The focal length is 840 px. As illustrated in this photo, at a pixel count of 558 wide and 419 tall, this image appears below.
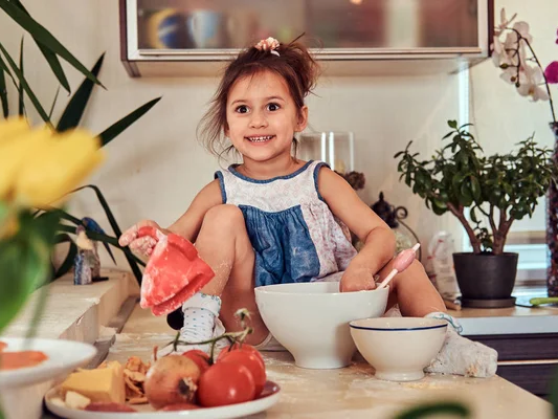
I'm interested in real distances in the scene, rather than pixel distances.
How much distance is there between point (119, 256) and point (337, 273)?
96 centimetres

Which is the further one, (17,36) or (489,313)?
(17,36)

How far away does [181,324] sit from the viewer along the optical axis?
1449mm

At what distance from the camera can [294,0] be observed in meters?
2.05

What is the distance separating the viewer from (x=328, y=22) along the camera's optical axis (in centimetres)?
206

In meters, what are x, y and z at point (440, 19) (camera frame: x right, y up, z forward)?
(0.40, 0.47, 2.08)

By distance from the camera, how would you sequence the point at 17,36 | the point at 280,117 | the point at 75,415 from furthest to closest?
the point at 17,36 > the point at 280,117 > the point at 75,415

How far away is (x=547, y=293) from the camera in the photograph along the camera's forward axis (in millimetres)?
2234

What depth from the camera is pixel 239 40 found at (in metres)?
2.03

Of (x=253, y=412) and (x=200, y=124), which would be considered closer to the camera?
(x=253, y=412)

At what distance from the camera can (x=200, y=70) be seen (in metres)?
2.26

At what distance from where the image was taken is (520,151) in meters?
2.01

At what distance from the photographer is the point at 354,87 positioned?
2391 millimetres

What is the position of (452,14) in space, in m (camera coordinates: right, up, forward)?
(0.43, 0.48, 2.08)

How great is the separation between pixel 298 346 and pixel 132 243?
0.98 feet

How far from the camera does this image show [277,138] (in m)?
1.65

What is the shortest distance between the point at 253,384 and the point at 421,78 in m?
1.68

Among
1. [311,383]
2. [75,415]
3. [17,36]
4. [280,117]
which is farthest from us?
[17,36]

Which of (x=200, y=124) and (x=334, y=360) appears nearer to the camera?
(x=334, y=360)

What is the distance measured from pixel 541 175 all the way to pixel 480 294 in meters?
0.32

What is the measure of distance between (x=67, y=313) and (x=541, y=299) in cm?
118

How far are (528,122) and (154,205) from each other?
3.68ft

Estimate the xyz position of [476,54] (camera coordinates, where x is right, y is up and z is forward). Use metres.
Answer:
(0.49, 0.39, 2.09)
